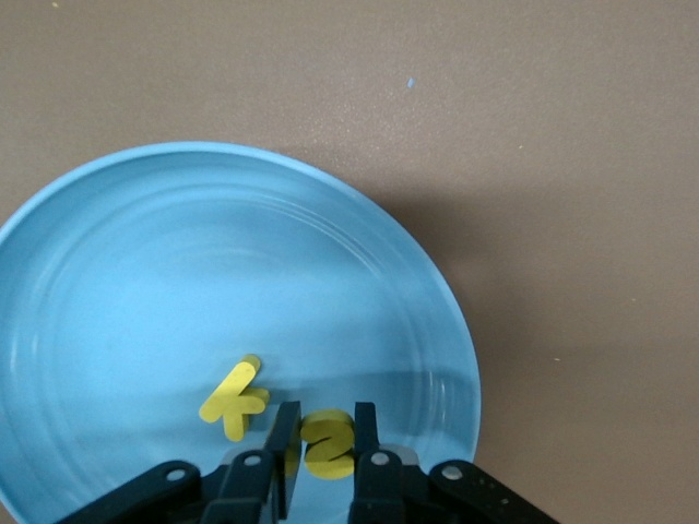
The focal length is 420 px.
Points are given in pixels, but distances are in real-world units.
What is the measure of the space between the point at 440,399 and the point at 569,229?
8.5 cm

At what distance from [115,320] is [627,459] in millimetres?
231

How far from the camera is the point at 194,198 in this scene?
0.157 m

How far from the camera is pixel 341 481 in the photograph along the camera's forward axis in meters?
0.185

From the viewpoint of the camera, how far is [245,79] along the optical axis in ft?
0.522

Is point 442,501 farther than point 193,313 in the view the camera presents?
No

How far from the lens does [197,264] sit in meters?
0.168

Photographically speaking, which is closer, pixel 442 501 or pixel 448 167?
pixel 442 501

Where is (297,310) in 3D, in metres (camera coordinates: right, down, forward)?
(-0.022, 0.018, 0.171)

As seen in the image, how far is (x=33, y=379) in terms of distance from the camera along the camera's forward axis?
0.172 meters

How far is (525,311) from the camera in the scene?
17.6 centimetres

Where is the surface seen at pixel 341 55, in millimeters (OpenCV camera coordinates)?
(-4, -79, 157)

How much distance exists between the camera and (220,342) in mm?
175

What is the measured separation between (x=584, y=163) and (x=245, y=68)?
0.135 m

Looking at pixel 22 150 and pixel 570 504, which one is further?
pixel 570 504

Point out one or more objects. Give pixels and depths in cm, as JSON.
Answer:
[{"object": "blue plate", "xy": [131, 274], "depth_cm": 16.8}]

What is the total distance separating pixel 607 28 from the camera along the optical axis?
15.2 centimetres

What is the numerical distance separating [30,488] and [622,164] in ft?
0.897
